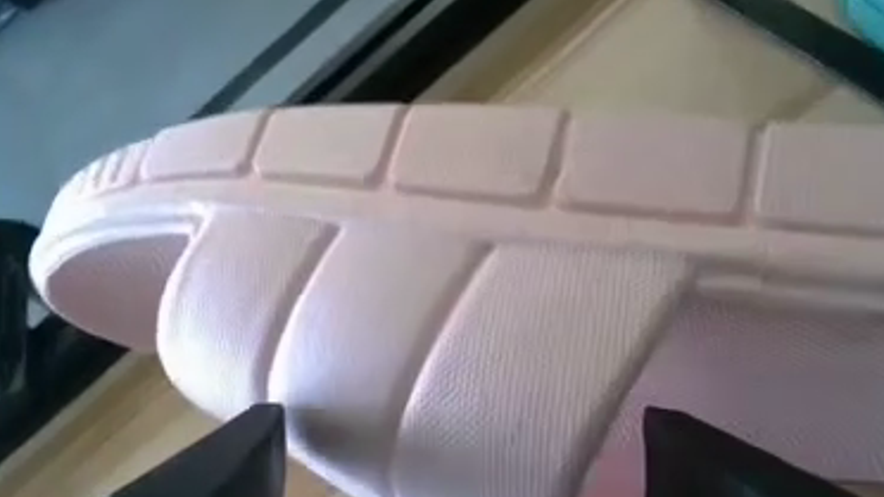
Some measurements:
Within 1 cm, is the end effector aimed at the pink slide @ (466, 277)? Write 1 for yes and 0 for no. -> 0
